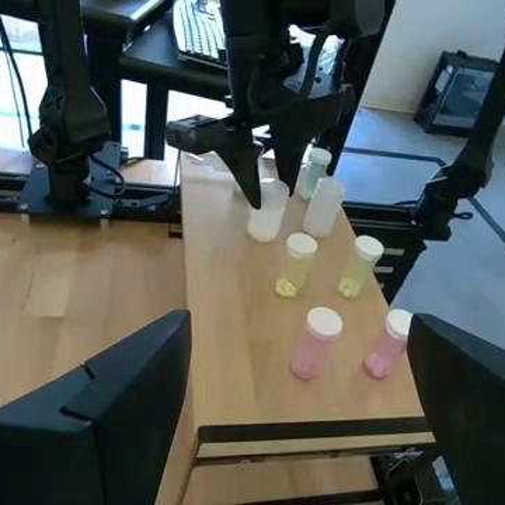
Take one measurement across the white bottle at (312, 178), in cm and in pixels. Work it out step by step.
Actual span ≈ 6.3 cm
Edges: (306, 199), (323, 148)
Span in the image = √((323 - 306)² + (199 - 148)²) = 54 px
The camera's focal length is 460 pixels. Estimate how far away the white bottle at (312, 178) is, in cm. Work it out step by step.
Depth = focal length · actual span / span in the image = 460 · 6.3 / 54 = 53.7 cm
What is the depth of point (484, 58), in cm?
343.4
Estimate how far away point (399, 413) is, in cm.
35.8
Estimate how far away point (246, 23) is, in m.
0.356
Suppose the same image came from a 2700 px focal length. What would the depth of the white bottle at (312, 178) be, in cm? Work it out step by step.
Depth = focal length · actual span / span in the image = 2700 · 6.3 / 54 = 315.0 cm
